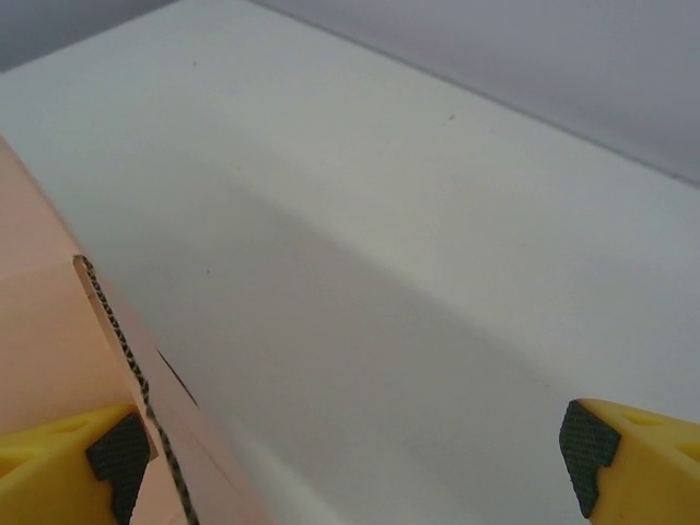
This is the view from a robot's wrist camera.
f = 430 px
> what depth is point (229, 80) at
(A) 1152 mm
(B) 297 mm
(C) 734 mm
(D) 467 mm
(D) 467 mm
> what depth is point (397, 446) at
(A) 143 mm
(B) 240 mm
(B) 240 mm
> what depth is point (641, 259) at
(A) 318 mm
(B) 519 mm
(A) 318 mm
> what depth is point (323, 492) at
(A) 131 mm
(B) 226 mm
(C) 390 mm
(B) 226 mm
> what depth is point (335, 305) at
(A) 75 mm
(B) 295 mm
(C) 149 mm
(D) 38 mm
(B) 295 mm
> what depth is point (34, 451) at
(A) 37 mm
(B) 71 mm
(B) 71 mm
